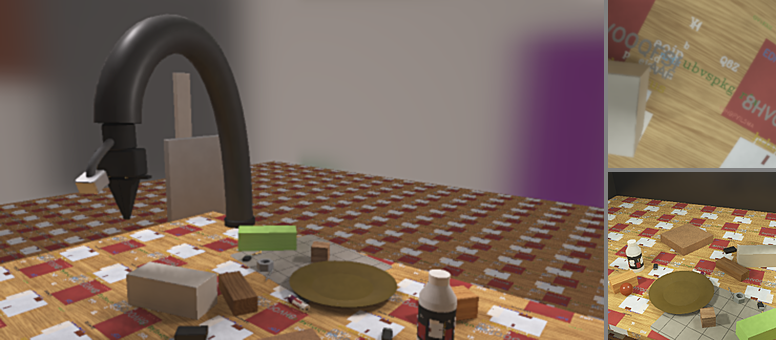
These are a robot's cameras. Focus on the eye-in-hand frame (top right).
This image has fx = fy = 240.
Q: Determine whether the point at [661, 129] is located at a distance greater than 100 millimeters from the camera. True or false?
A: true
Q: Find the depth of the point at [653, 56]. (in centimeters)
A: Close to 21.6 centimeters.
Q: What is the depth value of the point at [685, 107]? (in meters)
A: I'd estimate 0.227 meters.
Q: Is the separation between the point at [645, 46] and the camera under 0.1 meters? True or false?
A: false
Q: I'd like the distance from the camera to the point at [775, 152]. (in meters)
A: Estimated at 0.243 meters.
